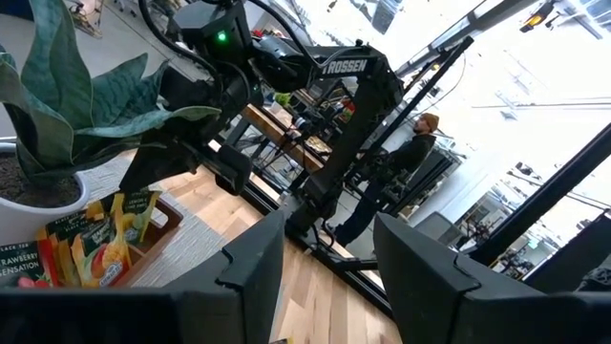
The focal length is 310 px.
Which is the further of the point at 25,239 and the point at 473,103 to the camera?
the point at 473,103

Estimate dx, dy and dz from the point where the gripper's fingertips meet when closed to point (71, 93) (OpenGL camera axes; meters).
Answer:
(-0.197, 0.084, -0.132)

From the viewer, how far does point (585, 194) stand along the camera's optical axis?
11.640 ft

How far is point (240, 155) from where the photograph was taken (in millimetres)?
359

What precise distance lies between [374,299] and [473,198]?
14.249 feet

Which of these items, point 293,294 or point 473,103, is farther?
point 473,103

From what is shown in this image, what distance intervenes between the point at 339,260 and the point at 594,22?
12.615 ft

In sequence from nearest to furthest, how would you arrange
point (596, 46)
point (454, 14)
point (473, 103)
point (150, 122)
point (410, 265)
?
point (410, 265) < point (150, 122) < point (596, 46) < point (454, 14) < point (473, 103)

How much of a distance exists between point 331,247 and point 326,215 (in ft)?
0.360

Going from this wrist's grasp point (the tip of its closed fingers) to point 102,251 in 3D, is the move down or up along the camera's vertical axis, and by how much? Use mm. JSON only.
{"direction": "down", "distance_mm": 55}

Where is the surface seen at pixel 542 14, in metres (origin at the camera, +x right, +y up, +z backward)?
(2.497, 1.699, -3.250)

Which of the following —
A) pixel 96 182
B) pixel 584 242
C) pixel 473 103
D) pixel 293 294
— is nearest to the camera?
pixel 96 182

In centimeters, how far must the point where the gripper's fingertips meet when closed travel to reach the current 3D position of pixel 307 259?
63.8

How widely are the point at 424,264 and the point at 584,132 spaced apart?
5.091 m

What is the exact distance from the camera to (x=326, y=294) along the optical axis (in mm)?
647

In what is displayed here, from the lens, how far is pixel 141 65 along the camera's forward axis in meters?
0.291

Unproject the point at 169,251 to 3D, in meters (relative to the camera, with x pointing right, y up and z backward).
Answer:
(-0.198, -0.110, -0.443)

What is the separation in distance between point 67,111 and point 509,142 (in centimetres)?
518.6

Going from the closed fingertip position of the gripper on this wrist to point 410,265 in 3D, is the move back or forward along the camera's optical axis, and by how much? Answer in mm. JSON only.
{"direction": "back", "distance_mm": 31}

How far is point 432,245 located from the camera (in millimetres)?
79

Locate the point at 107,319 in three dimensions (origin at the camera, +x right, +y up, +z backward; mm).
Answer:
(-23, -16, -34)

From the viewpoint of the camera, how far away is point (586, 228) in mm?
2162

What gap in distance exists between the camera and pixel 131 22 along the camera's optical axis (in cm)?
494.4

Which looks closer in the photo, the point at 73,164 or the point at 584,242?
the point at 73,164

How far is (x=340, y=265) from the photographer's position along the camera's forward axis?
75.3 centimetres

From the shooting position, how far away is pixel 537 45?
359.0cm

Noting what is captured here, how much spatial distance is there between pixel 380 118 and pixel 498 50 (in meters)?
4.460
